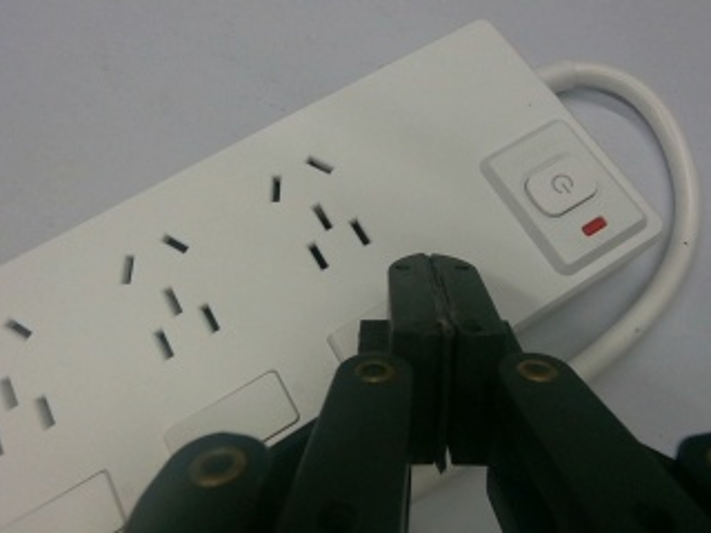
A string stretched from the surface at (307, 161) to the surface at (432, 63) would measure 5 cm.
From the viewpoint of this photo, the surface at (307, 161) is 14 cm away.
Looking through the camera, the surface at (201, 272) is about 13 cm away.
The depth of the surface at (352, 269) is 13 cm.
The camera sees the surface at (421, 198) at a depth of 13 cm.
